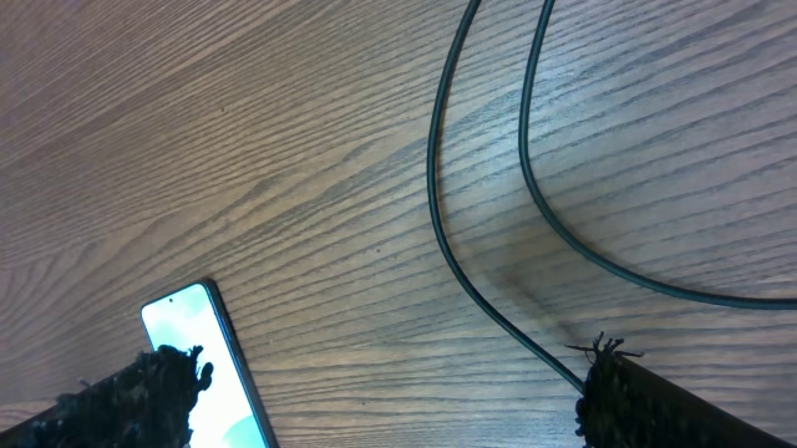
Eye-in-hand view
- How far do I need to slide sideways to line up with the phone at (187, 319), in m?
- left: 0.152 metres
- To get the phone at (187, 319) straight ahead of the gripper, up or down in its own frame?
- down
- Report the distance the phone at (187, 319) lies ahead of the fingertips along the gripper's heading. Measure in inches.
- 6.4 inches
